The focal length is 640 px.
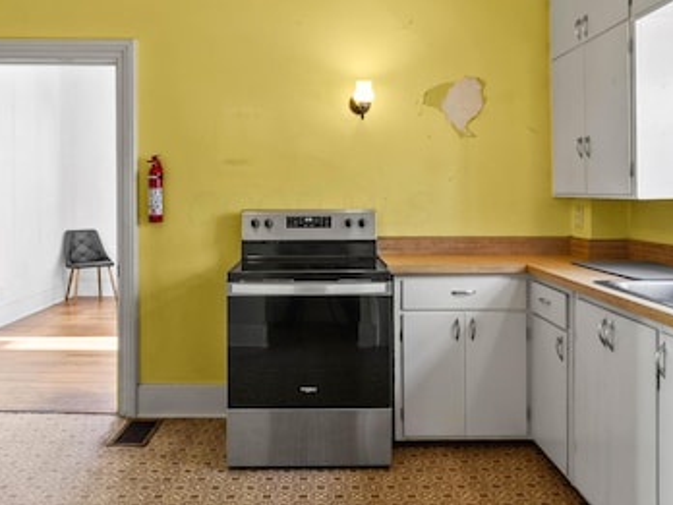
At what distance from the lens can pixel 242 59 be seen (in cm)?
335

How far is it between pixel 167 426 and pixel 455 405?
1448mm

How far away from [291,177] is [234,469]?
1469mm

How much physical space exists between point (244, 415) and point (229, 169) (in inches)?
50.7

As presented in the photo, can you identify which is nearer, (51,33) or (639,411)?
(639,411)

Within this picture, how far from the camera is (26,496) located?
2.57 meters

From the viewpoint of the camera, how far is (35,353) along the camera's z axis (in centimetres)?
463

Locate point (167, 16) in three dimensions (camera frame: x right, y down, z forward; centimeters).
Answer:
(-90, -126, 331)

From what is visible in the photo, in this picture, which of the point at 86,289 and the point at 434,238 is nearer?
the point at 434,238

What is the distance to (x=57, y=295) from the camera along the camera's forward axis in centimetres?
657

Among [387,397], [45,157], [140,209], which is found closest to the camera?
[387,397]

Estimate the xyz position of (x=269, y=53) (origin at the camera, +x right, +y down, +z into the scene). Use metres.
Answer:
(-0.36, -1.06, 3.35)

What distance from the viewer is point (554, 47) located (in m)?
3.31

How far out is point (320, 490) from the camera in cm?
267

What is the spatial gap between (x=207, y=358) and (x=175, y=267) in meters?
0.52

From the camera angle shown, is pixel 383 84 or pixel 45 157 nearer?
pixel 383 84

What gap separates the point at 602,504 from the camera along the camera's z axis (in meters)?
2.32

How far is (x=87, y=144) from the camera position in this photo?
696cm

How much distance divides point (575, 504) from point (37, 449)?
2332 mm

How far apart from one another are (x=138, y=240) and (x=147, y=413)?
0.91 metres

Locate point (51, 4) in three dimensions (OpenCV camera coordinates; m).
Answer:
(-1.52, -1.32, 3.28)

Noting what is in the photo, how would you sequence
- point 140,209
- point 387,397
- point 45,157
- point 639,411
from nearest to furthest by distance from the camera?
point 639,411 → point 387,397 → point 140,209 → point 45,157

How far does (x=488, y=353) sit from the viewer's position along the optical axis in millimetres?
3035
